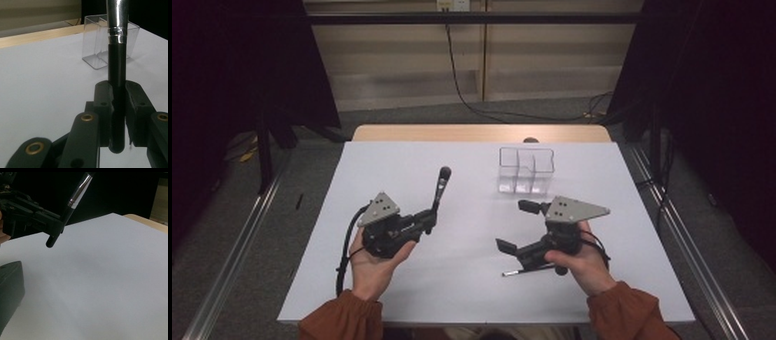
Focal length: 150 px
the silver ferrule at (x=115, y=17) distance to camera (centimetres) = 7.9
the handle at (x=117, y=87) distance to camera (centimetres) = 8.5
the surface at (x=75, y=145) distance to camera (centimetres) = 5.3
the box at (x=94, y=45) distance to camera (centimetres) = 32.0
